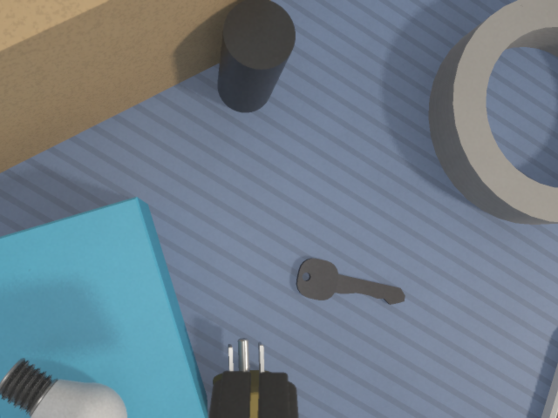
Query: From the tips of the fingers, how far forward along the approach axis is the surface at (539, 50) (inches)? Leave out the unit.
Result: 6.5
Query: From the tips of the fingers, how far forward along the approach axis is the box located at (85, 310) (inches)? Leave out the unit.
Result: 1.7
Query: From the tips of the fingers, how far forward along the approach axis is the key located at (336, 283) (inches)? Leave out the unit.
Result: 3.6
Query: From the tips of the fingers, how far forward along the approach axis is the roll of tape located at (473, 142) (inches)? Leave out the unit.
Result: 4.4
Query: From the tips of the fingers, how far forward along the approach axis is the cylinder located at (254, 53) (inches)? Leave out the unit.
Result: 3.1
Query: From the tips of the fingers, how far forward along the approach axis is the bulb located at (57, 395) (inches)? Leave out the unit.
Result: 0.6
